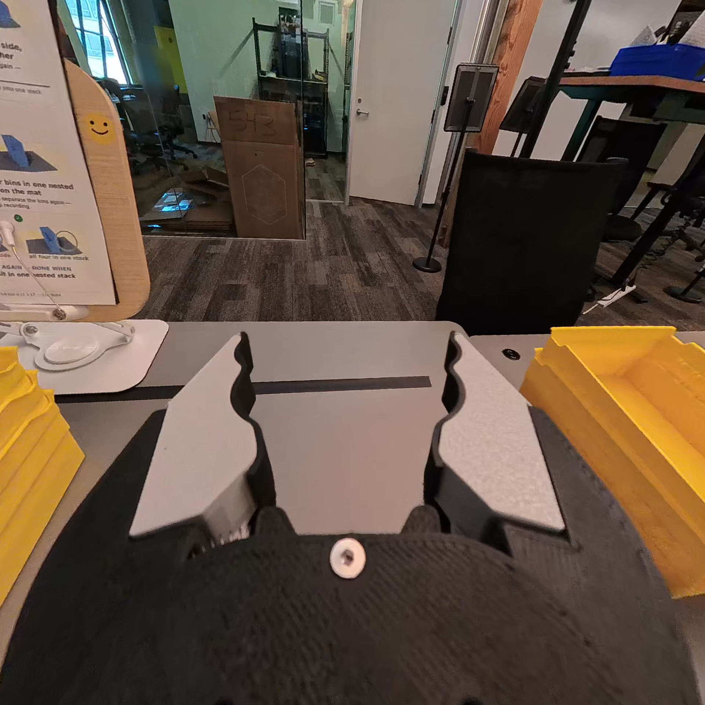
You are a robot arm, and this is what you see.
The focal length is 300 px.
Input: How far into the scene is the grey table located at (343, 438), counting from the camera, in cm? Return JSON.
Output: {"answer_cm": 38.6}
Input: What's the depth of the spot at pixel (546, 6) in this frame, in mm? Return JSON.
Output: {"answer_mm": 2996}
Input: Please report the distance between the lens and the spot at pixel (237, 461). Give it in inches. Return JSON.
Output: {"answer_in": 2.8}
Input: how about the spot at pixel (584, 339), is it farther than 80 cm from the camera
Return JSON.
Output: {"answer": false}
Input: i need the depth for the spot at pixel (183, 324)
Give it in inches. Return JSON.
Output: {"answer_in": 20.8}
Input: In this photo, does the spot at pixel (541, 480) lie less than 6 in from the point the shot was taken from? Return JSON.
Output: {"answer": true}
